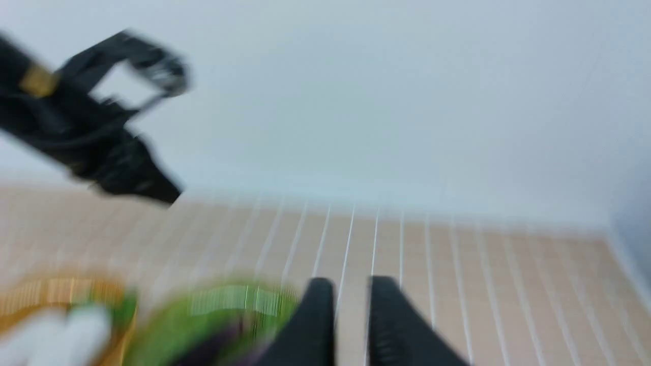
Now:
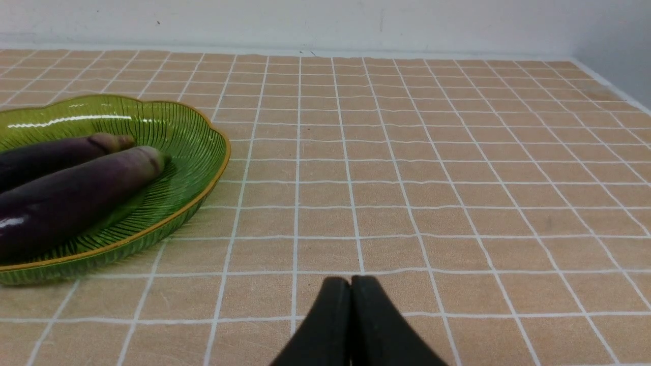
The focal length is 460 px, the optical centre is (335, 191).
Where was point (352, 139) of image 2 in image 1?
hidden
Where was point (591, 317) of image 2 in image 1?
out of view
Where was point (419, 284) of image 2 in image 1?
out of view
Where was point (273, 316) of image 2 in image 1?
out of view
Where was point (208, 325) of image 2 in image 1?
out of view
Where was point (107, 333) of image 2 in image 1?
out of view
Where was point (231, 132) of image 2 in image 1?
hidden
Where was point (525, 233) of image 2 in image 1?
out of view
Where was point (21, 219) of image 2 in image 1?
out of view
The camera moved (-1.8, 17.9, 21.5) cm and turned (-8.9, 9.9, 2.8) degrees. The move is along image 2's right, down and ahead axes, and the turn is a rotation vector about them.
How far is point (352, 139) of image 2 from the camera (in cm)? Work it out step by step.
Match in image 1: hidden, so can't triangulate
Depth ≈ 49.7 cm
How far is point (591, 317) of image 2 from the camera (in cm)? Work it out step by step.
Match in image 1: out of view, so can't triangulate
Depth ≈ 30.4 cm
